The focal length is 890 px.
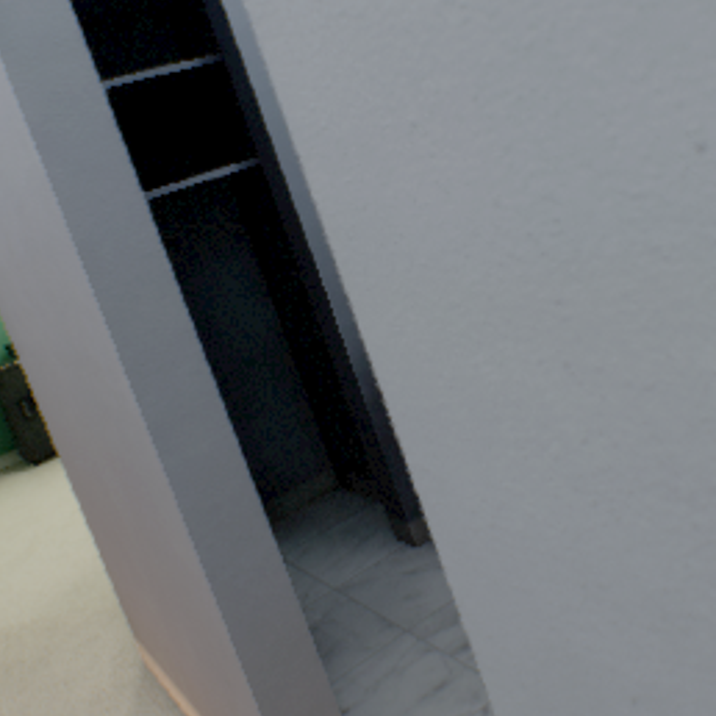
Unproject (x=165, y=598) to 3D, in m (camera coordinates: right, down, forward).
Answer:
(-0.38, 0.47, 1.87)

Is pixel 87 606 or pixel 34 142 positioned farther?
pixel 87 606

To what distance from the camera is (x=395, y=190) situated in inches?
20.4

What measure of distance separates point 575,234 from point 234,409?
111 inches

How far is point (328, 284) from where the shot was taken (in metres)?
2.48

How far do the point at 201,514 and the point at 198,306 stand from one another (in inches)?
68.3

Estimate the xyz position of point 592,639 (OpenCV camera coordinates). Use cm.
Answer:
(14, 16, 54)

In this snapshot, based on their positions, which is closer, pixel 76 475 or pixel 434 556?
pixel 76 475

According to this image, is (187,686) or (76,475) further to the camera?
(76,475)

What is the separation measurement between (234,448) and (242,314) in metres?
1.75

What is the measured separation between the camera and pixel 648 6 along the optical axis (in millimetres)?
315

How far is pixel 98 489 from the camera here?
6.87 ft

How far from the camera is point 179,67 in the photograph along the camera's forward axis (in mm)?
2410

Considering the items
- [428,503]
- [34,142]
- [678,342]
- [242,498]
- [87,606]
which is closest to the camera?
[678,342]

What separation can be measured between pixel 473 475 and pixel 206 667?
133 cm

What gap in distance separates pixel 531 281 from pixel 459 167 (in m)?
0.07

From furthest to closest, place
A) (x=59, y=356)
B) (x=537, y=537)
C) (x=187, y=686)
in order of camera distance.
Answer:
(x=187, y=686) → (x=59, y=356) → (x=537, y=537)

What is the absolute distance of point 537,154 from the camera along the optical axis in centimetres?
40

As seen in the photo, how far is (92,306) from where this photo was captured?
4.52ft

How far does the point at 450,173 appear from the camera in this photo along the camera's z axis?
0.46 meters

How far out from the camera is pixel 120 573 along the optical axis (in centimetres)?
232

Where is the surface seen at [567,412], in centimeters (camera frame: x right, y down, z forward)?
(11, 3, 46)

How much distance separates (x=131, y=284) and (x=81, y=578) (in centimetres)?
234
